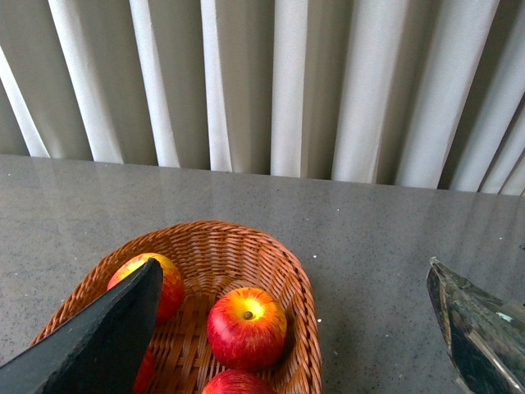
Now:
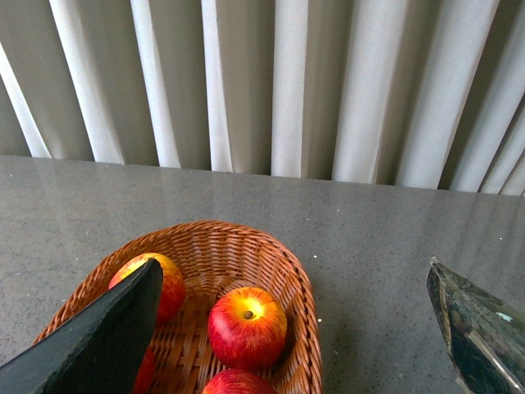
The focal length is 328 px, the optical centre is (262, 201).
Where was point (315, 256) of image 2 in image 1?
[315, 256]
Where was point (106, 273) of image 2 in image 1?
[104, 273]
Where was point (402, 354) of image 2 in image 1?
[402, 354]
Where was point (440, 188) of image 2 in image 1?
[439, 188]
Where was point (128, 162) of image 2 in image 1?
[127, 162]
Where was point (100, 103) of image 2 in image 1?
[99, 103]
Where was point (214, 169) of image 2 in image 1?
[213, 169]
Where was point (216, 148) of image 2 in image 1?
[215, 147]
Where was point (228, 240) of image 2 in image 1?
[227, 240]
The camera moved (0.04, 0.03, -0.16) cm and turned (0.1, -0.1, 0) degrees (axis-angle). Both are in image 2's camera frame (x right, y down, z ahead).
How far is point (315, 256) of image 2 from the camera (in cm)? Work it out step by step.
Match in image 1: (315, 256)
Lens distortion: small
Without the rotation = (315, 256) rotated by (-0.1, 0.1, 0) degrees = (316, 257)
Parallax in x = 316 − 315 = 1 px, too small to triangulate
Depth by eye ≈ 47.6 cm
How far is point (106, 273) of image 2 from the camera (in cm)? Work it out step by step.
Match in image 1: (104, 273)
Lens distortion: small
Without the rotation = (104, 273) rotated by (-0.1, 0.1, 0) degrees = (105, 274)
Parallax in x = 105 − 106 = -1 px, too small to triangulate
Depth by eye ≈ 35.3 cm
